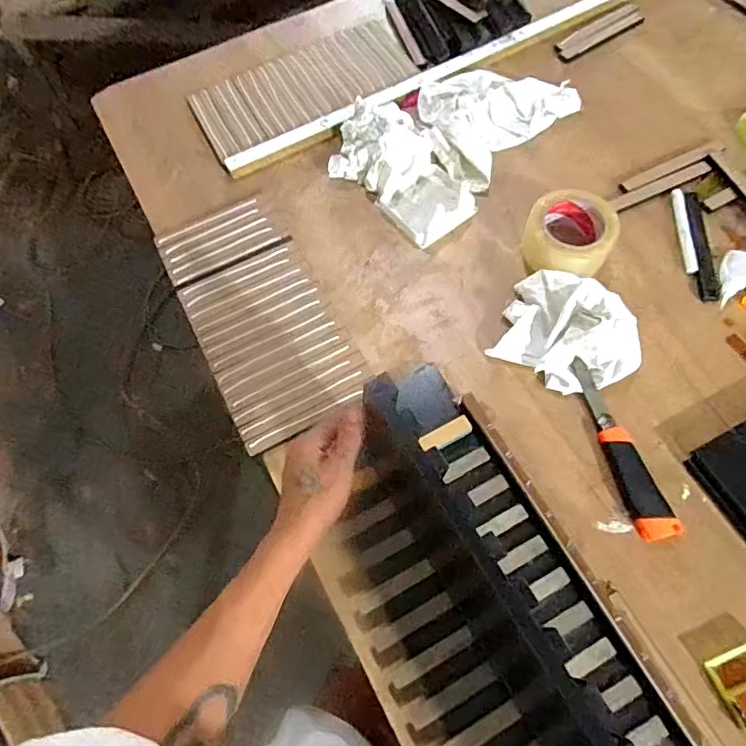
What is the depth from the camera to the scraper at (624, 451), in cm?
59.4
